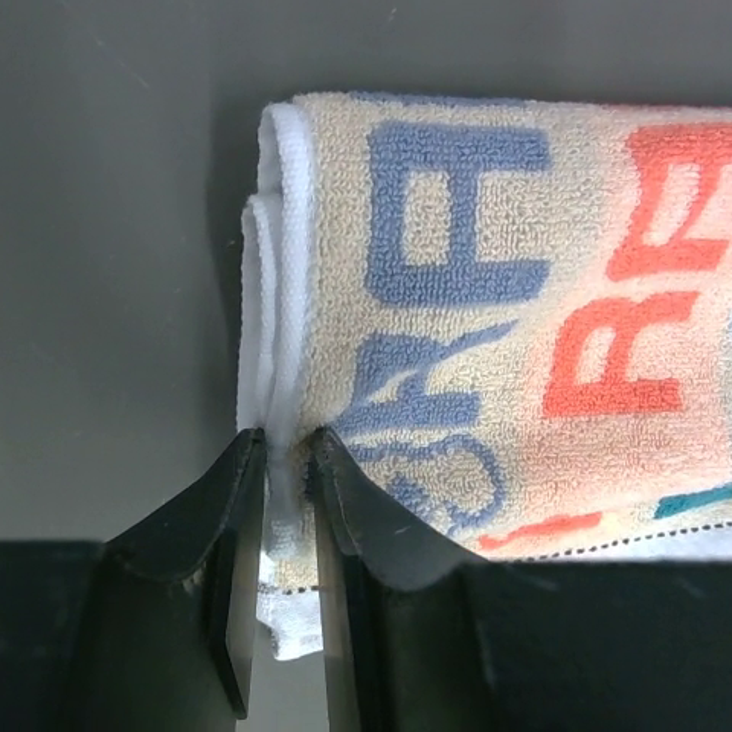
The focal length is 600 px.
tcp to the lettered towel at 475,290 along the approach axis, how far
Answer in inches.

approx. 0.6 in

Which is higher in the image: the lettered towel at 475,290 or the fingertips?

the lettered towel at 475,290

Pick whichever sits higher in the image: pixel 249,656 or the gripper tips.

the gripper tips

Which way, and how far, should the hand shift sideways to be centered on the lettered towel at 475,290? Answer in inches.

1.6 in to the right

